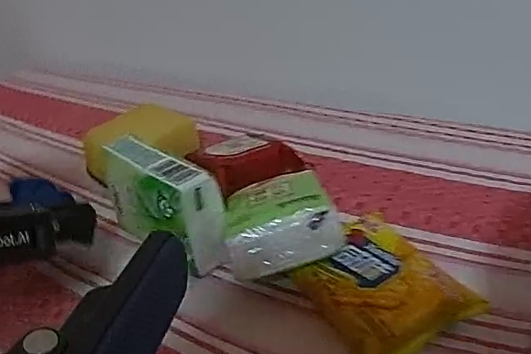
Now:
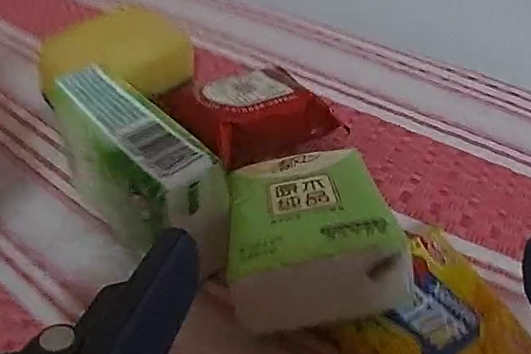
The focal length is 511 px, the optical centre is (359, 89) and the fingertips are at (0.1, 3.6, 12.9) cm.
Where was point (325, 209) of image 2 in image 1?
[283, 196]
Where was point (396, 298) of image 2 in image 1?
[331, 244]
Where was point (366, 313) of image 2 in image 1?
[315, 259]
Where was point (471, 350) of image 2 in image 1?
[393, 280]
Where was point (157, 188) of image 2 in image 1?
[175, 192]
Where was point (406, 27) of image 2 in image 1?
[360, 93]
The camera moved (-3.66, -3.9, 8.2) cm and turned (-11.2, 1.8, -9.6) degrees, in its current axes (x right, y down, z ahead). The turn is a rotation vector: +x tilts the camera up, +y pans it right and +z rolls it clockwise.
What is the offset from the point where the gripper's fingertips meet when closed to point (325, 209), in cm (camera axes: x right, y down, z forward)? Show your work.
Same point in image 1: (283, 196)
Lens distortion: small
Without the rotation = (283, 196) rotated by (11.2, -1.8, 9.6) degrees = (260, 80)
Shift in y = 80 - 209 = -129 px
Pixels from centre = 80 - 89 = -9 px
Depth = (focal length * move down - pixels from centre * move ahead) / shift = (511 * (-3.9) - (-9) * 8.2) / (-129) = (-1992.9 - (-73.8)) / (-129) = -1919.1 / (-129) = 14.9 cm
Right of the camera = (x - centre x) * depth / focal length = (325 - 359) * 14.9 / 511 = -1.0 cm
Down from the camera = (y - centre y) * depth / focal length = (209 - 89) * 14.9 / 511 = 3.5 cm
Offset = (right, down, depth) - fingertips = (-1.0, 3.5, 14.9) - (0.1, 3.6, 12.9) = (-1.1, -0.1, 2.0) cm
Between the fingers? no
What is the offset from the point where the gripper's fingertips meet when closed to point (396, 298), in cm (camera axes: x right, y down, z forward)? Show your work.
Same point in image 1: (331, 244)
Lens distortion: noticeable, but triangulation still works here
Without the rotation = (331, 244) rotated by (11.2, -1.8, 9.6) degrees = (300, 133)
Shift in y = 133 - 298 = -165 px
Pixels from centre = 133 - 89 = 44 px
Depth = (focal length * move down - pixels from centre * move ahead) / shift = (511 * (-3.9) - 44 * 8.2) / (-165) = (-1992.9 - 360.8) / (-165) = -2353.7 / (-165) = 14.3 cm
Right of the camera ≈ 1.1 cm
Down from the camera ≈ 6.2 cm
Offset = (right, down, depth) - fingertips = (1.1, 6.2, 14.3) - (0.1, 3.6, 12.9) = (1.0, 2.6, 1.4) cm
Between the fingers? no
